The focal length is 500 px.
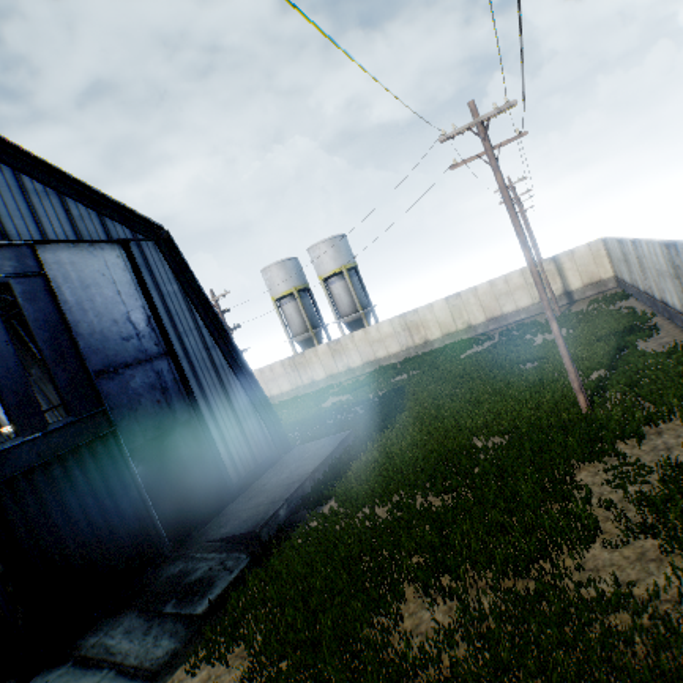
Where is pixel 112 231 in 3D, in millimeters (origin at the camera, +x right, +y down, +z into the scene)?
(-8353, -4049, 19104)

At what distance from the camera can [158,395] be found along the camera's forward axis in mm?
18333

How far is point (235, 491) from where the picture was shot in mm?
19830

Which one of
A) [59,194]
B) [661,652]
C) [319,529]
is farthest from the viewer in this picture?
[59,194]

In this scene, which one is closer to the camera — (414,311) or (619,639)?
(619,639)

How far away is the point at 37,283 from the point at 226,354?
8.29 metres

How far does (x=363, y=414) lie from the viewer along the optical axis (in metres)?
26.9

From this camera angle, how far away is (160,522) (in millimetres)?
16605

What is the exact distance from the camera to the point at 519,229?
14.4 meters

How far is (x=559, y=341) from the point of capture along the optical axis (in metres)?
14.6

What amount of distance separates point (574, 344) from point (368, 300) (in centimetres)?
3022

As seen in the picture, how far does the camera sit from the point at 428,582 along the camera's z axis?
381 inches

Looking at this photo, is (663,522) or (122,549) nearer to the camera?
(663,522)

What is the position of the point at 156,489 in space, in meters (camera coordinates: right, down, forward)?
(-6.00, 4.86, 16.93)

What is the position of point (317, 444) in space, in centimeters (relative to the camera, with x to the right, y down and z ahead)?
(-102, 461, 2277)

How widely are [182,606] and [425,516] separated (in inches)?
259

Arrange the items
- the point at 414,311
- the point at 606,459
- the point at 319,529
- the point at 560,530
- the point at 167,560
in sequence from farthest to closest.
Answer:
the point at 414,311 > the point at 167,560 > the point at 319,529 > the point at 606,459 > the point at 560,530

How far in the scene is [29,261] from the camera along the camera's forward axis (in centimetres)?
1557

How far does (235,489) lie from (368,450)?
5.35 m

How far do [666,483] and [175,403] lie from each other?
1556cm

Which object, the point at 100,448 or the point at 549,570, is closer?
the point at 549,570

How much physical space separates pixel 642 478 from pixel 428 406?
12325 millimetres

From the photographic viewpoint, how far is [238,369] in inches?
900
